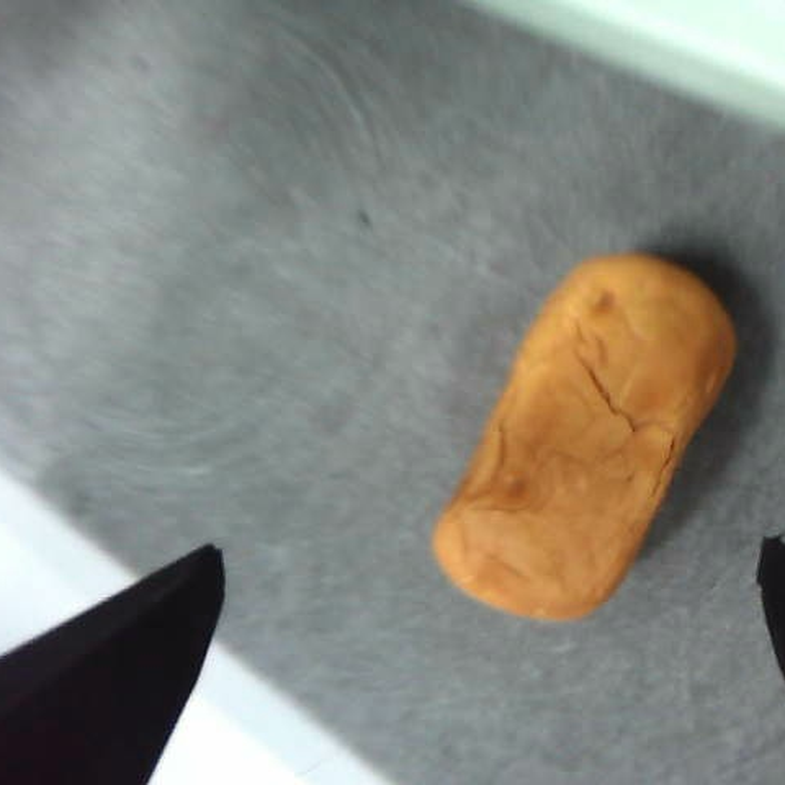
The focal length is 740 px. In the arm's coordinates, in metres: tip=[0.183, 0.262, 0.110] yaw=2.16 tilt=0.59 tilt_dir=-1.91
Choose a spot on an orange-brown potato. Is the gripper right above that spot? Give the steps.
Orange-brown potato: at (620, 368)
Going straight down, the gripper lands at: (566, 541)
Gap right in the image: about 0.013 m
Gap up in the image: about 0.038 m
Image right, in the arm's axes = (cos(yaw), sin(yaw)) = (cos(2.16), sin(2.16)) = (-0.556, 0.831)
Image up, in the arm's axes = (-sin(yaw), cos(yaw)) = (-0.831, -0.556)
Move = gap right * image right + gap up * image up = 0.013 * (-0.556, 0.831) + 0.038 * (-0.831, -0.556) = (-0.039, -0.010) m
New position = tip + move = (0.183, 0.262) + (-0.039, -0.010) = (0.144, 0.252) m
Length of the move = sqrt((-0.039)^2 + (-0.010)^2) = 0.040 m
Lined up (within 0.02 m)? 0.040 >= 0.02, so no
